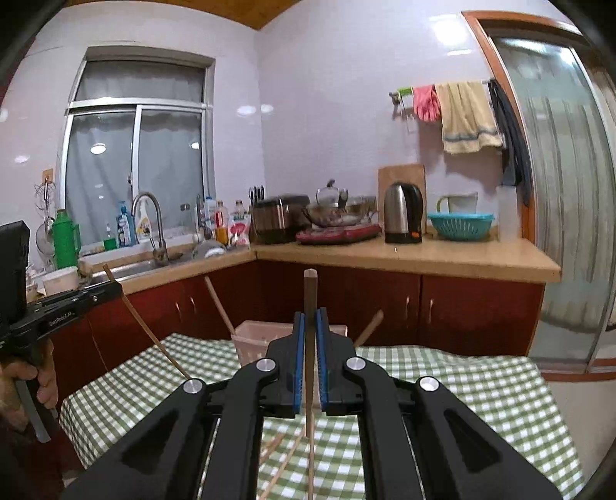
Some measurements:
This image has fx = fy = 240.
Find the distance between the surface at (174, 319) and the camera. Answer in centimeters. Close to 76.0 cm.
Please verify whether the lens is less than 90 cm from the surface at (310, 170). no
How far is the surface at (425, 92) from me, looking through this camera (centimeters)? Maybe 79.3 cm.
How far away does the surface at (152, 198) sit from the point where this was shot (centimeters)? Looks like 100.7 cm.
